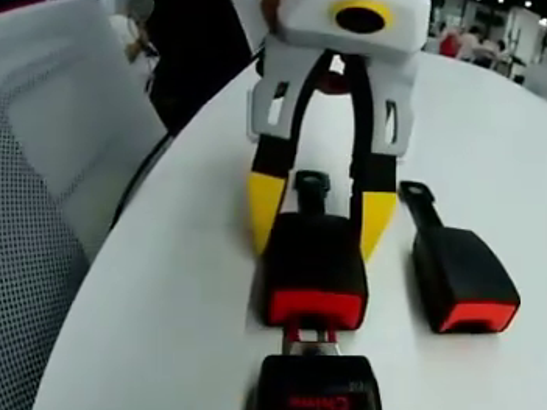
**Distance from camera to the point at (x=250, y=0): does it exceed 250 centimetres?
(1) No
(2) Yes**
1

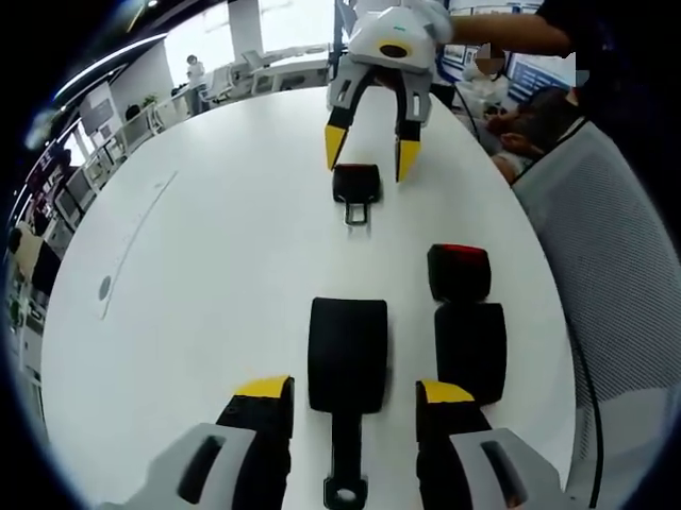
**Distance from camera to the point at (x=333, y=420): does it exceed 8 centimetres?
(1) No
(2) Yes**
2

